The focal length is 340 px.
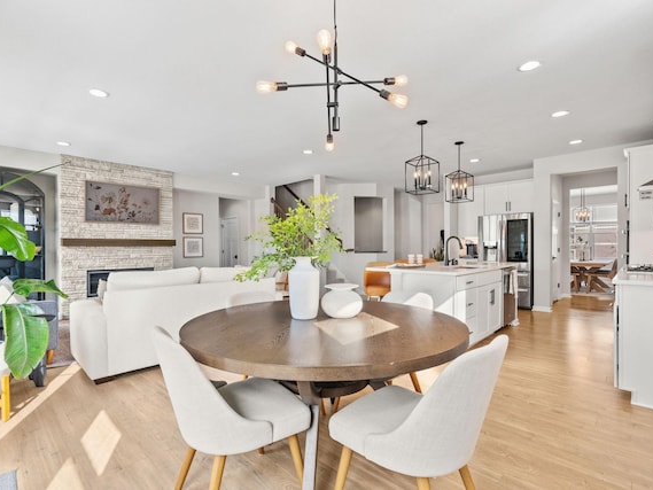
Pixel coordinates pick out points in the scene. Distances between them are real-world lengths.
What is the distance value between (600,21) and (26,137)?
6.12m

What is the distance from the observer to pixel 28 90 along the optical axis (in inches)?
121

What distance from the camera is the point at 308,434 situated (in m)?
1.38

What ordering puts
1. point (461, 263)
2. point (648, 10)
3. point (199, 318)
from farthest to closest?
point (461, 263)
point (648, 10)
point (199, 318)

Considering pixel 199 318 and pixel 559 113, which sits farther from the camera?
pixel 559 113

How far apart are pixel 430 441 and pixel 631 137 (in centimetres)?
555

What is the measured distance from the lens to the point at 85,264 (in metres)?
5.53

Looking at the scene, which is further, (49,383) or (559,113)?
(559,113)

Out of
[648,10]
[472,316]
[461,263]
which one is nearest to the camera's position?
[648,10]

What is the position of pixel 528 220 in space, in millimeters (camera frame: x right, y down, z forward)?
(3391, -406, 5802)

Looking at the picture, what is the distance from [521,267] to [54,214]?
26.6 feet

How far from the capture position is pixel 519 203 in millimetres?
6115

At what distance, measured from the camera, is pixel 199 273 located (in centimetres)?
338

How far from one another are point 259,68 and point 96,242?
4611 millimetres

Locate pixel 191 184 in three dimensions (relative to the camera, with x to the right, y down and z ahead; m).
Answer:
(-2.80, -1.26, 6.95)

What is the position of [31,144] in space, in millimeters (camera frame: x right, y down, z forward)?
(-4179, -1431, 4722)

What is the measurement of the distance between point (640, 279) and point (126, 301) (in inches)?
152

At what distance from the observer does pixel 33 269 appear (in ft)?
18.2

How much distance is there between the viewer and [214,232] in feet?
26.4

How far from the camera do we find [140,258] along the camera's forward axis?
20.2 feet

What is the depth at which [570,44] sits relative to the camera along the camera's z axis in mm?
2436

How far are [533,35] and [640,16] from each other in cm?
59

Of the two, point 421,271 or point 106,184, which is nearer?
point 421,271
